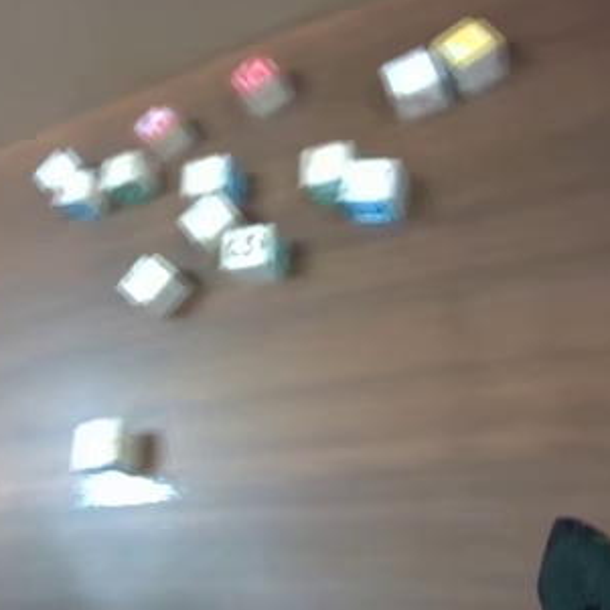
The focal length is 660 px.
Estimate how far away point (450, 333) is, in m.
0.395
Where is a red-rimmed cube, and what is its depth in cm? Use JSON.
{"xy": [260, 84], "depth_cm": 51.8}
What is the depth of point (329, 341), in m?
0.431
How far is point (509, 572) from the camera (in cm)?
33.1
